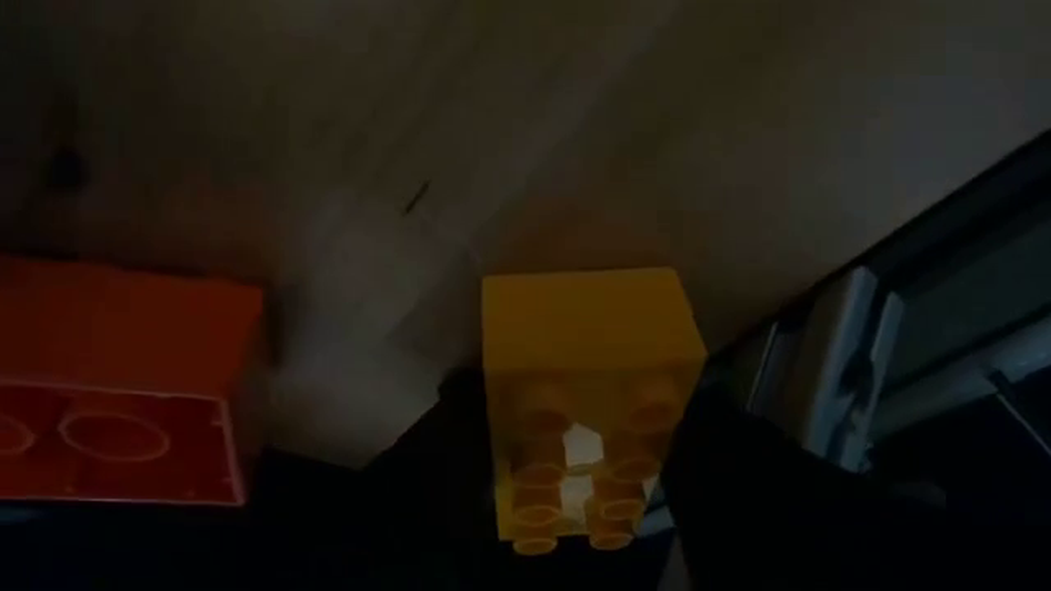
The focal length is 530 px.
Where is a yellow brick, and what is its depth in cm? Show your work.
Location: (587, 394)
Opposite edges: (489, 416), (686, 406)
Size in pixels = √((686 − 489)² + (416 − 406)²) = 197 px
Actual size ≈ 2.9 cm
Depth = focal length × actual size ÷ size in pixels = 530 × 2.9 ÷ 197 = 7.8 cm
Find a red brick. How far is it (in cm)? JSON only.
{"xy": [123, 394], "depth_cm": 6.9}
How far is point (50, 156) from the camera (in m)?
0.062
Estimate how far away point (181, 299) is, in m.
0.074
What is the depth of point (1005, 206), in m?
0.076
